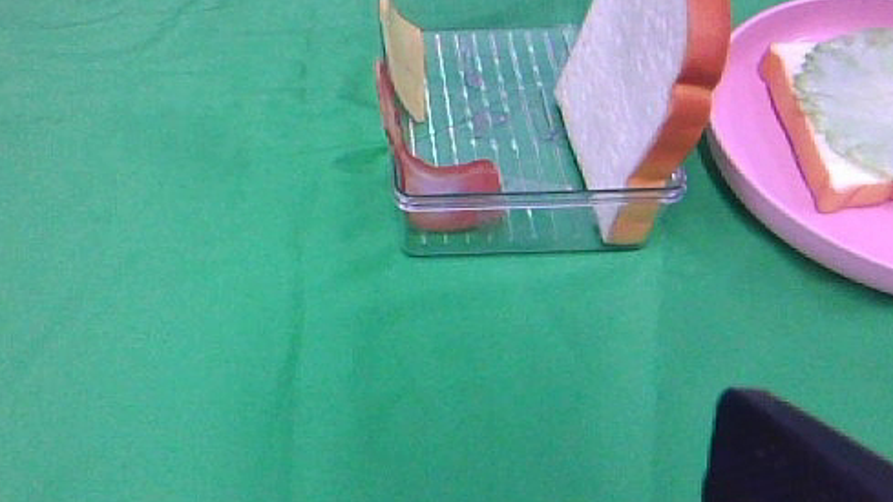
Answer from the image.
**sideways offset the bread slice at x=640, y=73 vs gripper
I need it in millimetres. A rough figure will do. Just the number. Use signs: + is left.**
-136

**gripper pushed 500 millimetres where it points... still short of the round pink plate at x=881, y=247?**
No.

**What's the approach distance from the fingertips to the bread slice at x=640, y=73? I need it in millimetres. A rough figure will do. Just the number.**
299

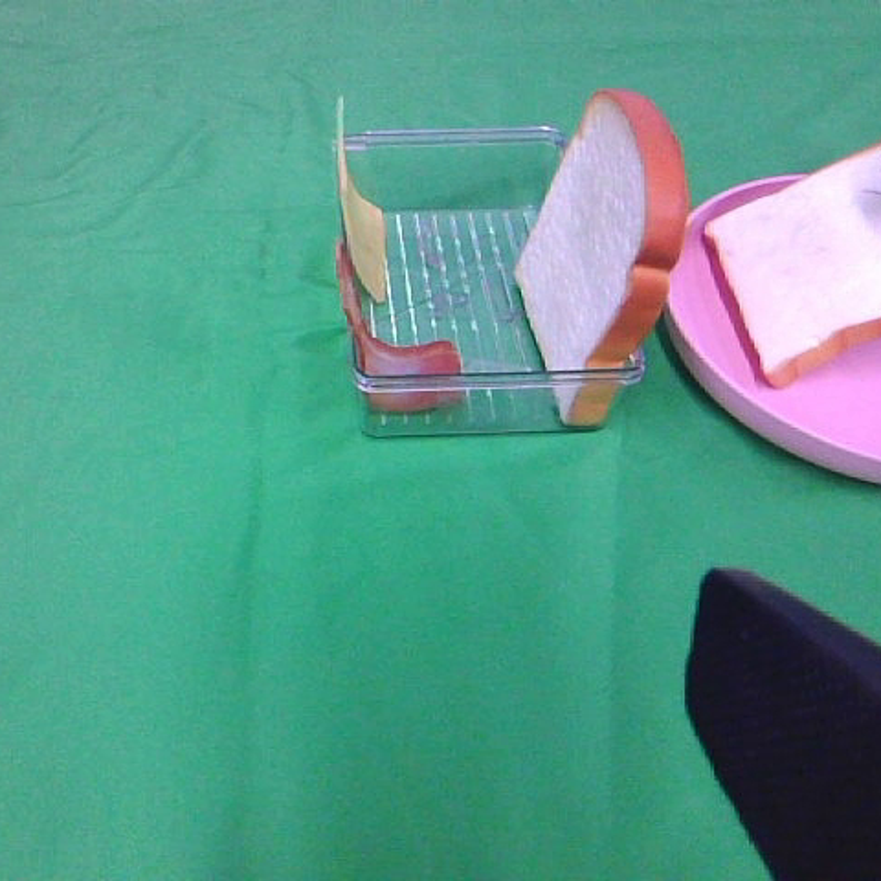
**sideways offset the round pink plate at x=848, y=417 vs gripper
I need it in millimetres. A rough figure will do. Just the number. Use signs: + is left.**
-261

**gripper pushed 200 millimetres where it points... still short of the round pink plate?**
Yes.

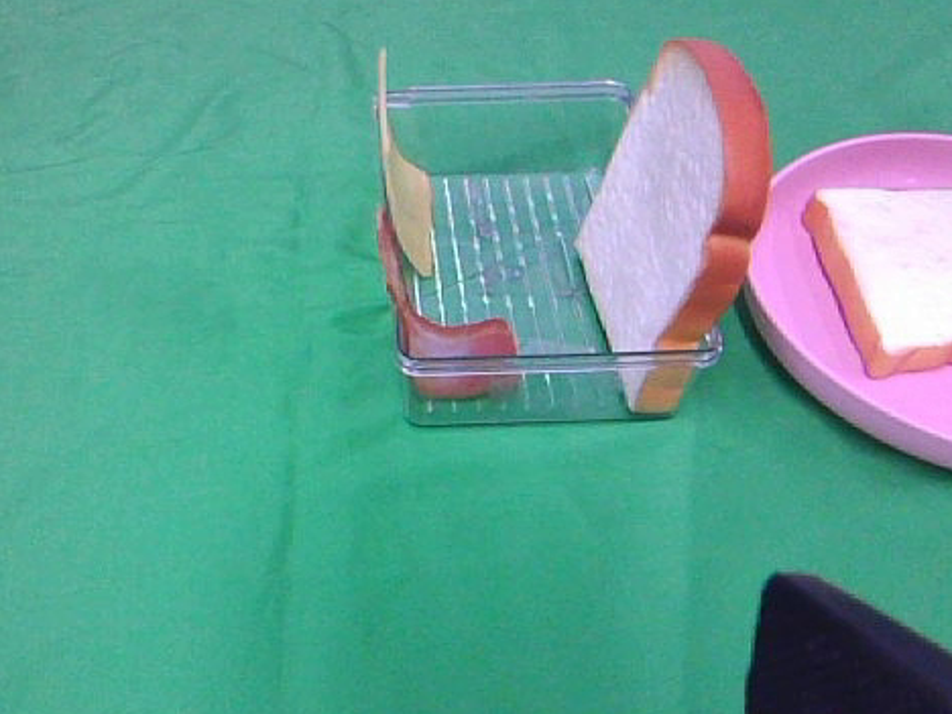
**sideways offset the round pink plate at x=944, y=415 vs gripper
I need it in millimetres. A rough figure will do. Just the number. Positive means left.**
-264

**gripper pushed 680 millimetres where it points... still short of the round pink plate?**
No.

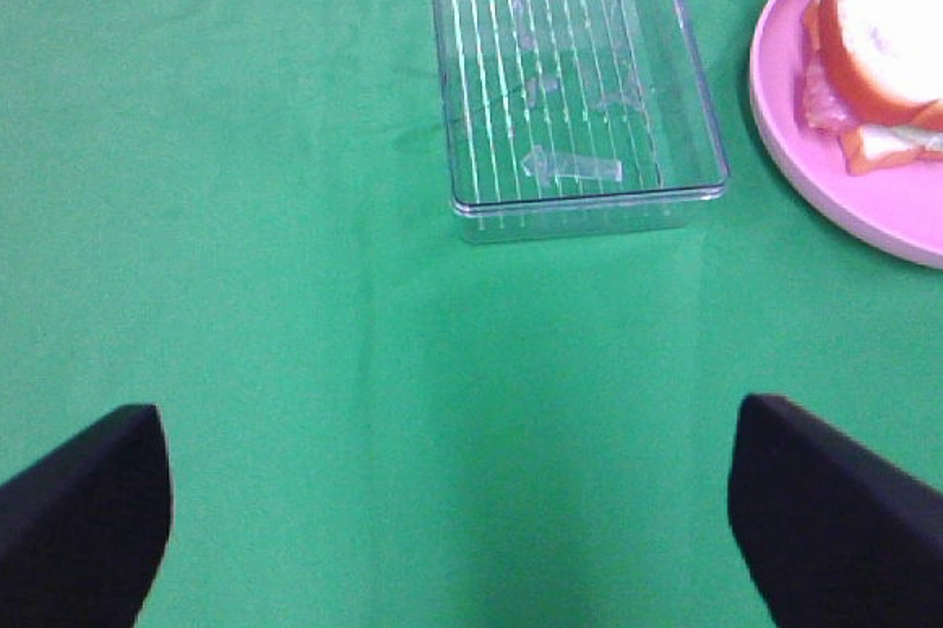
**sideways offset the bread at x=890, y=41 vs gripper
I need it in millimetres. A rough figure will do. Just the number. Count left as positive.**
-230

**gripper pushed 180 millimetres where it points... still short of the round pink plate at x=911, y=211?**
Yes.

